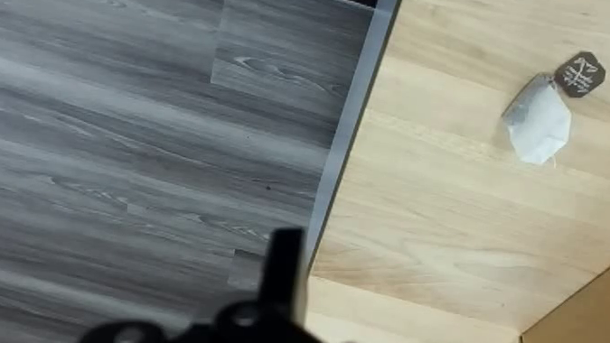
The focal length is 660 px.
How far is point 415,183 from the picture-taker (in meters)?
0.494

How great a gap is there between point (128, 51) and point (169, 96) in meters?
0.123

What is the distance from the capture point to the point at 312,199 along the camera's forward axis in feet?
5.259

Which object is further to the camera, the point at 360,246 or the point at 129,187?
the point at 129,187

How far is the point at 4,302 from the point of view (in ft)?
6.413

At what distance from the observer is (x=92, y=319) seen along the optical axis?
1.946 m

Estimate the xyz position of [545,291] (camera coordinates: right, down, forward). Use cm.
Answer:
(20.0, 10.0, 53.4)

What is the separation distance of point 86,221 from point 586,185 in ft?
4.853

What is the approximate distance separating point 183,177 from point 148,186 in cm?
9.6

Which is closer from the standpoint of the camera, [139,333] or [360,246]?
[139,333]

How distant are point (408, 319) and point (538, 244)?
13.5 centimetres

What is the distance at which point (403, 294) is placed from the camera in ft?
1.835

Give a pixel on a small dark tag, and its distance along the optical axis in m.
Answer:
[580, 74], 0.425 m

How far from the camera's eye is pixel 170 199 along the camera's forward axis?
1.657m

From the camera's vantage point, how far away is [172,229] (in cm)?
171.4

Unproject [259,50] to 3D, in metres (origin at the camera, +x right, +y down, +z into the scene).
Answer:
(-0.091, -0.250, 1.394)

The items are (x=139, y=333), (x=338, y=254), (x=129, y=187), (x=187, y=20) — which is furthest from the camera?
(x=129, y=187)

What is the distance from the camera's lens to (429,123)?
46.4 cm
